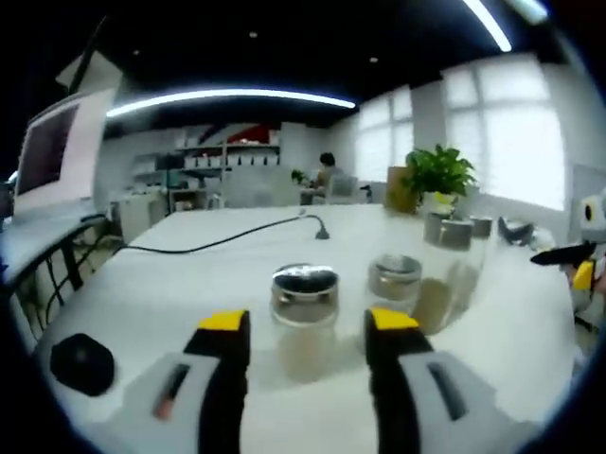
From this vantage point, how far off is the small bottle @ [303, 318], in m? Around 0.104 meters.
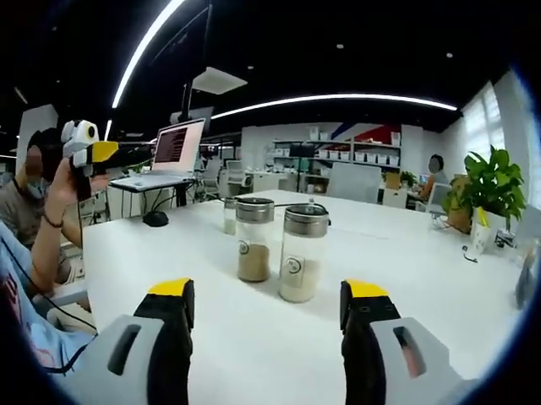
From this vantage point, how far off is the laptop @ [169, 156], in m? Around 0.689 meters.
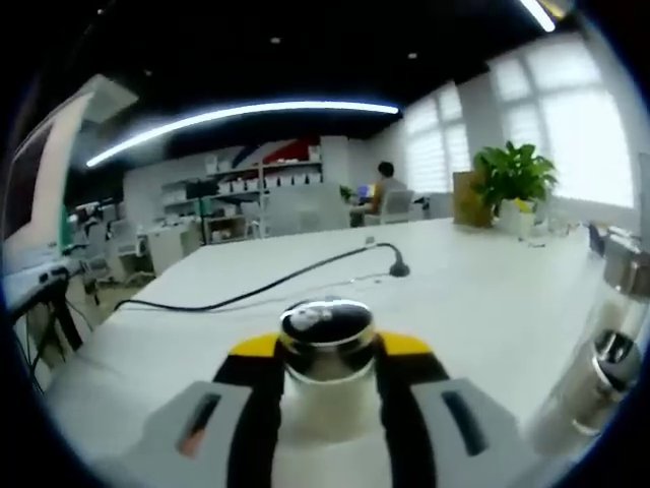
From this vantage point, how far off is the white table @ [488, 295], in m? Around 0.238 meters.
